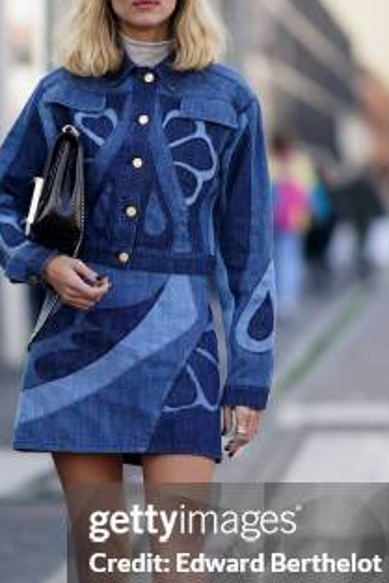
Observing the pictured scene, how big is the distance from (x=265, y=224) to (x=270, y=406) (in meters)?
10.3

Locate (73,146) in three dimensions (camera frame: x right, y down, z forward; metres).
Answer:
(-0.23, -0.28, 4.63)

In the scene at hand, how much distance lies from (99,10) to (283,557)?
153 cm

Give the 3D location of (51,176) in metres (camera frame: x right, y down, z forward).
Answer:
(-0.28, -0.22, 4.60)

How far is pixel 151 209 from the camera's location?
15.2 ft

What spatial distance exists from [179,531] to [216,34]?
38.9 inches

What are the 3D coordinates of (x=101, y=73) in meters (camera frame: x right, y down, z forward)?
(-0.18, -0.43, 4.70)

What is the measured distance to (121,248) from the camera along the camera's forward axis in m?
4.63

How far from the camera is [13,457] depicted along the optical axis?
39.7 ft

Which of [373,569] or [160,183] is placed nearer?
[160,183]

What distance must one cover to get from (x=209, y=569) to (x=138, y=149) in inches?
32.7

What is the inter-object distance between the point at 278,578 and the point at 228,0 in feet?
119

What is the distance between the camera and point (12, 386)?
17.2 metres

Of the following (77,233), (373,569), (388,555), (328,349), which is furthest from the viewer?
(328,349)

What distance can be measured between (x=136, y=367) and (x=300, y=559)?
0.97m

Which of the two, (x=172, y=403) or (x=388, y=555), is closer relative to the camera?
(x=172, y=403)

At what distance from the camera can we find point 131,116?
468 centimetres

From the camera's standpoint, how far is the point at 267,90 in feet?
177

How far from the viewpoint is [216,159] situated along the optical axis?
15.4ft

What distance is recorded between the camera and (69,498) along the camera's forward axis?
15.5 ft

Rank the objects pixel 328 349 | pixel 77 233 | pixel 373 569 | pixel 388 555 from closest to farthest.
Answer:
pixel 77 233 < pixel 373 569 < pixel 388 555 < pixel 328 349

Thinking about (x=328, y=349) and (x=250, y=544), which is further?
(x=328, y=349)

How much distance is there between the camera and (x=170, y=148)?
4672mm
